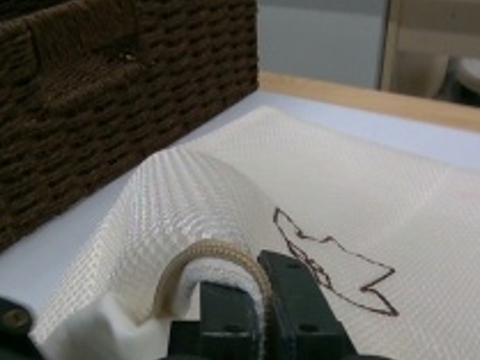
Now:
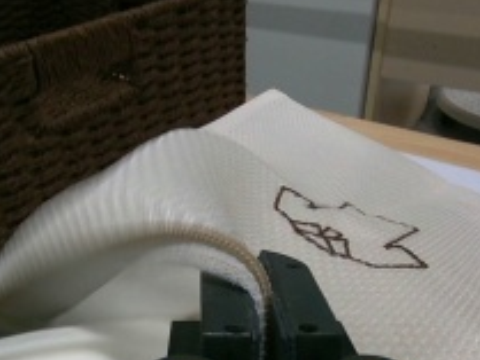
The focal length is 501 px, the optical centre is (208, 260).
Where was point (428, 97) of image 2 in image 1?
[447, 69]
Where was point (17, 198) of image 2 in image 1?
[21, 184]
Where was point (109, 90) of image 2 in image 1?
[114, 68]
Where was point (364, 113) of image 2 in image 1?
[380, 88]
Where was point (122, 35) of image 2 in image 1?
[126, 8]
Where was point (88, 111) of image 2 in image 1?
[92, 90]
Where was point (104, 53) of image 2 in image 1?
[107, 28]
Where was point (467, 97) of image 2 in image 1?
out of view
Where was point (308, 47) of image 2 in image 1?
[321, 21]
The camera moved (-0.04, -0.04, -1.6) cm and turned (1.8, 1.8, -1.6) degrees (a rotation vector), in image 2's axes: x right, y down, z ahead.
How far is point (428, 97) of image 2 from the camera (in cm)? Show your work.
In image 1: (447, 69)
Lens distortion: small
With the camera's turn undone = (447, 69) rotated by (-1.8, -1.8, 1.6) degrees = (430, 96)
Parallax in x = 430 - 428 = 2 px, too small to triangulate
Estimated depth ~ 180.3 cm
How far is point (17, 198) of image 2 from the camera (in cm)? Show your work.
In image 1: (21, 184)
Lens distortion: small
With the camera's turn undone = (21, 184) rotated by (-1.8, -1.8, 1.6) degrees = (6, 194)
Parallax in x = 6 - 17 = -11 px
Pixels from centre = 6 - 208 = -202 px
Depth = (focal length * move right - pixels from centre * move ahead) / parallax = (501 * (-0.04) - (-202) * (-1.6)) / (-11) = (-20.04 - 323.2) / (-11) = -343.24 / (-11) = 31.2 cm
